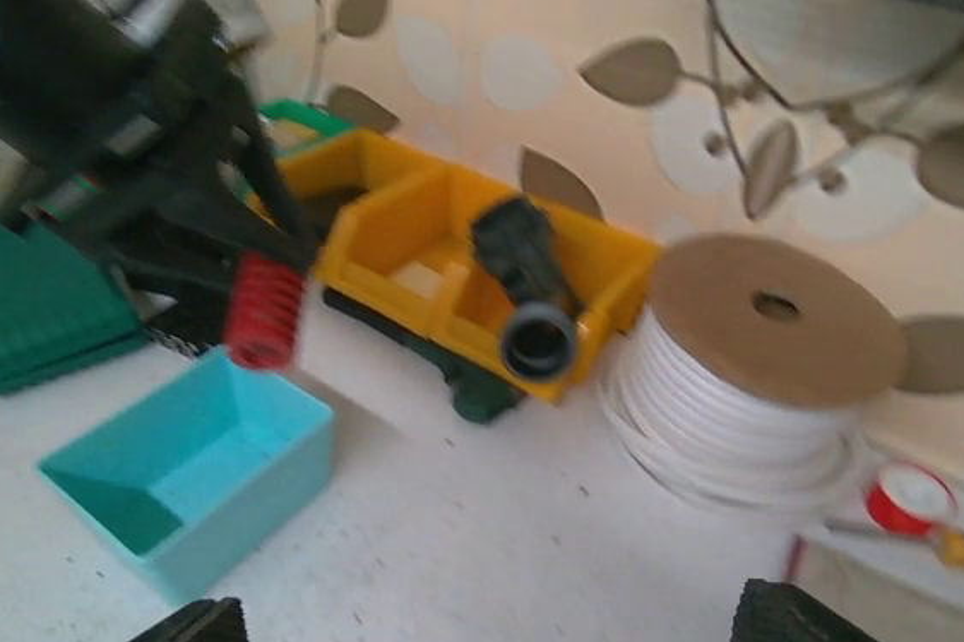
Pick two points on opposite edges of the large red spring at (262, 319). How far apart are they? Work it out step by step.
True span ≈ 4.3 cm
Endpoints: (255, 368), (272, 261)
Span in the image = sqrt((272 - 255)^2 + (368 - 261)^2) = 108 px
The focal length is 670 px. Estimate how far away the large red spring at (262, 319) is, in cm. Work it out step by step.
Depth = focal length * true span / span in the image = 670 * 4.3 / 108 = 26.7 cm
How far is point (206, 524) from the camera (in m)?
0.37
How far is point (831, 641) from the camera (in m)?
0.07
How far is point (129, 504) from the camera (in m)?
0.44
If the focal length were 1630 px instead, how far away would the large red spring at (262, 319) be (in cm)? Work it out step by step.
Depth = focal length * true span / span in the image = 1630 * 4.3 / 108 = 64.9 cm
